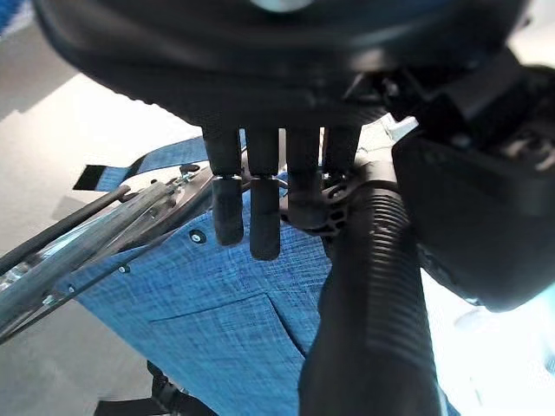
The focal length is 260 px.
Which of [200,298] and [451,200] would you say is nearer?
[451,200]

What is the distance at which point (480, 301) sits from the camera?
0.071 metres

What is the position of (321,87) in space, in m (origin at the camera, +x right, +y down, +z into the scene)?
(0.007, -0.030, 0.061)

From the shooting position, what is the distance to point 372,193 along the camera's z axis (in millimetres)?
91

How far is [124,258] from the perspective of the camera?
0.854 ft

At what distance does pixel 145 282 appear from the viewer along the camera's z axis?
27.1cm

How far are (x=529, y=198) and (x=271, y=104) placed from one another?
6.1cm

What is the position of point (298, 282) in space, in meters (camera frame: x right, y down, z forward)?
(0.007, 0.058, 0.235)

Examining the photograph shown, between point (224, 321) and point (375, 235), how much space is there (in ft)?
0.709

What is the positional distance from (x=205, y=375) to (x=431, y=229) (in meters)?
0.363

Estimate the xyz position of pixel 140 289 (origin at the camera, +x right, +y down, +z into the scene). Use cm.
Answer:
(-16.1, 7.7, 28.1)

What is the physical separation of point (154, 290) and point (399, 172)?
10.80 inches

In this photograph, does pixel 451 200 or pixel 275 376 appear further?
pixel 275 376

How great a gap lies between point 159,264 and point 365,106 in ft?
0.790

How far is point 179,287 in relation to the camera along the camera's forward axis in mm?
250

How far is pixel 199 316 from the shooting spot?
25.9 cm

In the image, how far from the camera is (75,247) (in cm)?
28.6

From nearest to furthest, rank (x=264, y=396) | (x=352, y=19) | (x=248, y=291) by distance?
(x=352, y=19) → (x=248, y=291) → (x=264, y=396)

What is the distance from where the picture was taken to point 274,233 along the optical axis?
12.0 centimetres

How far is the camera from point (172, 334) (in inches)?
12.02

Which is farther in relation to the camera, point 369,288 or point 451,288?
point 451,288

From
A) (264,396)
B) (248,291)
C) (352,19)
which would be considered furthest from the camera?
(264,396)
